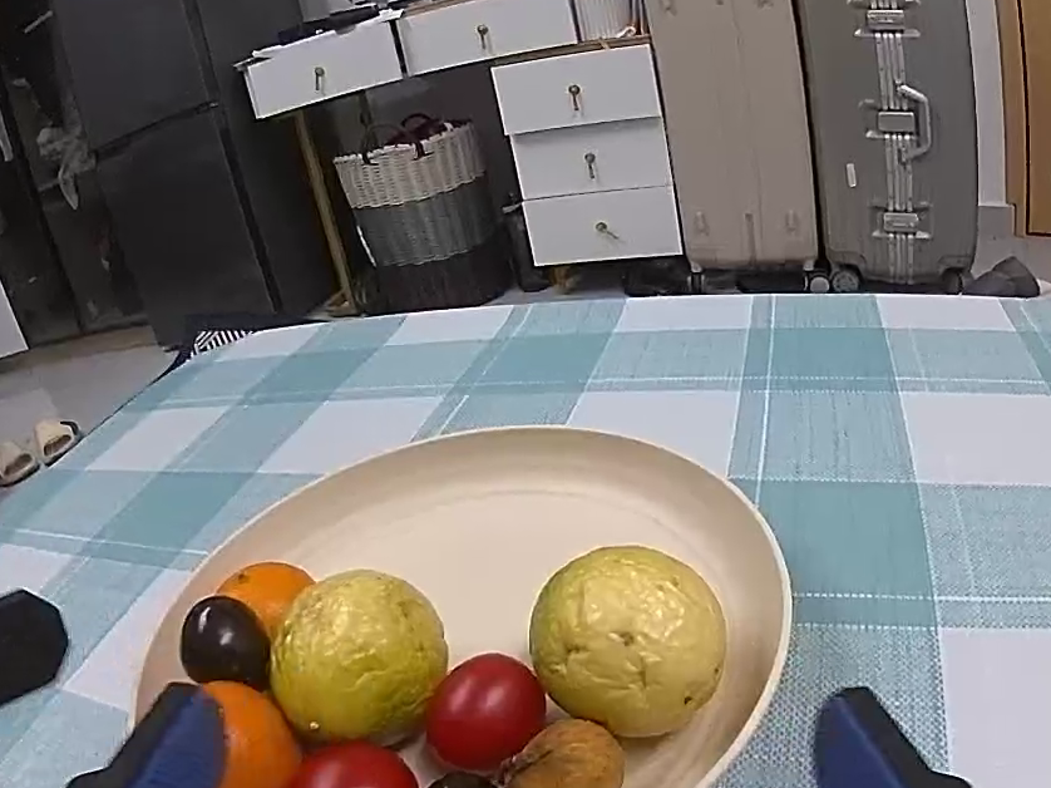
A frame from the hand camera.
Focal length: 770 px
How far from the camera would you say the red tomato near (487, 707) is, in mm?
About 190 mm

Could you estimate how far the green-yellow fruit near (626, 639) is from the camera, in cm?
About 17.8 cm

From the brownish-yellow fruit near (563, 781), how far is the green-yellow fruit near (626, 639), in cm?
About 3.7 cm

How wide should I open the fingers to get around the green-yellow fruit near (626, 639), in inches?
About 1.9 in

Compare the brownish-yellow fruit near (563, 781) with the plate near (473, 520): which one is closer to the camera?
The brownish-yellow fruit

